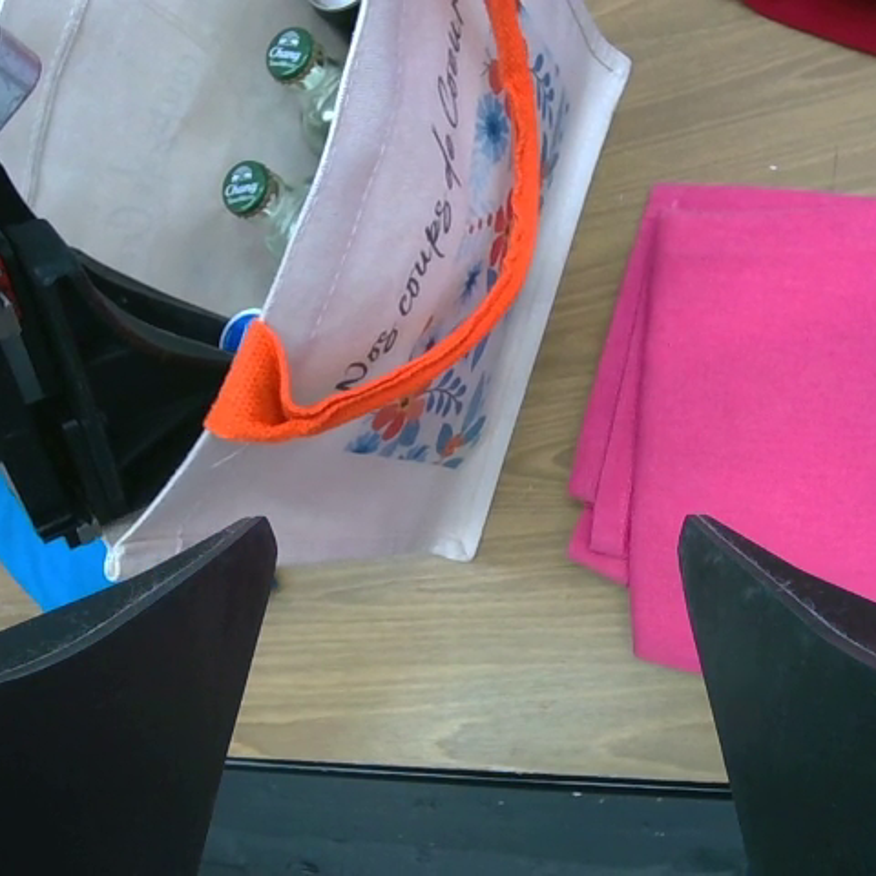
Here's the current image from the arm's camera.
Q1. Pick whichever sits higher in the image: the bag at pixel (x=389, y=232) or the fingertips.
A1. The bag at pixel (x=389, y=232).

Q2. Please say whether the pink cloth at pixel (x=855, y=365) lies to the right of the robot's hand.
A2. Yes.

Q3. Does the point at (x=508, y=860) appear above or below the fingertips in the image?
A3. Below.

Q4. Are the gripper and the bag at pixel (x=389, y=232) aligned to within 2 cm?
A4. No.

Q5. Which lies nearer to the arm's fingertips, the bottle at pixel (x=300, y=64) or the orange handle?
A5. The orange handle.

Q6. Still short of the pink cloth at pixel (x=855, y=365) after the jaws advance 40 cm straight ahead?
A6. No.

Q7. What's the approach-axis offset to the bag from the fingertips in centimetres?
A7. Approx. 14.6 cm.

